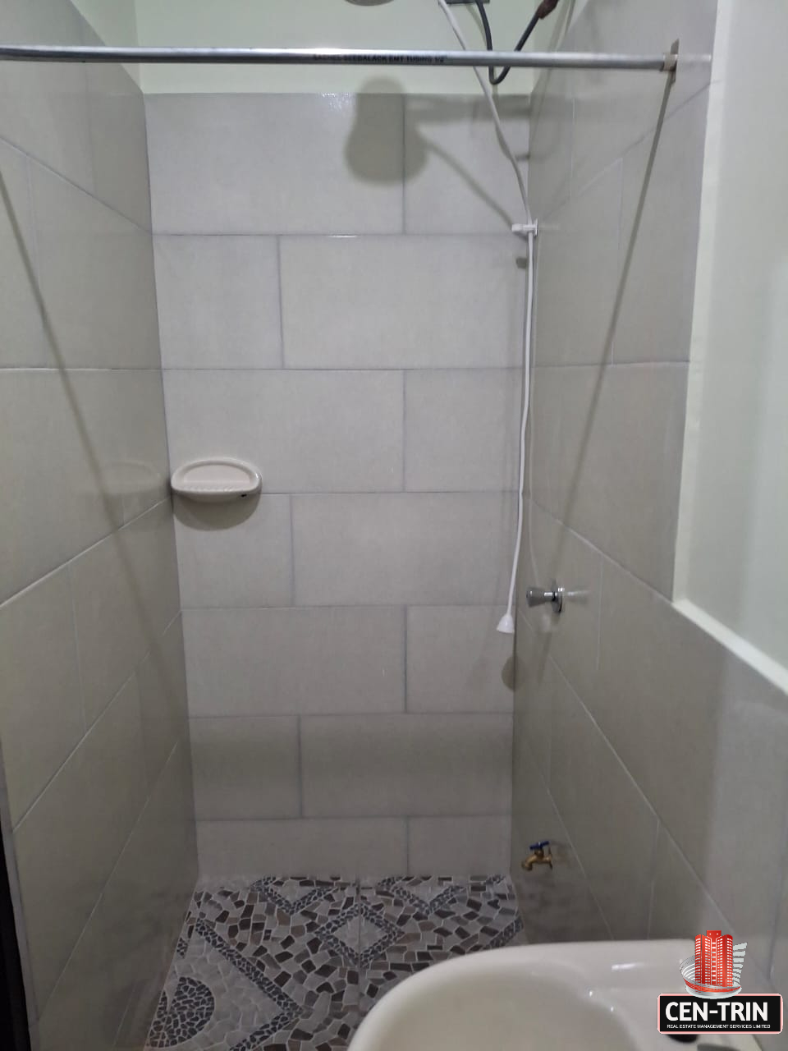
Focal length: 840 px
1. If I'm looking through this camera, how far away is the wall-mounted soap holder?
1.74 m
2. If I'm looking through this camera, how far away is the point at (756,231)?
0.93 m
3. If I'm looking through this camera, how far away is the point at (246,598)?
1.81 m
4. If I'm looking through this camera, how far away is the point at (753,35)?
0.93 m
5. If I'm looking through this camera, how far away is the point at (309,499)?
1.77 m
